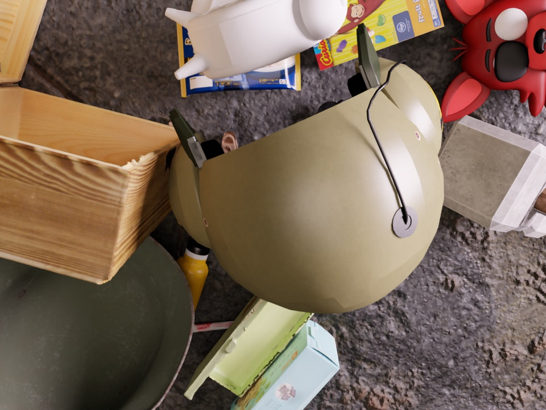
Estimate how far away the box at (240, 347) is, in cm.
63.1
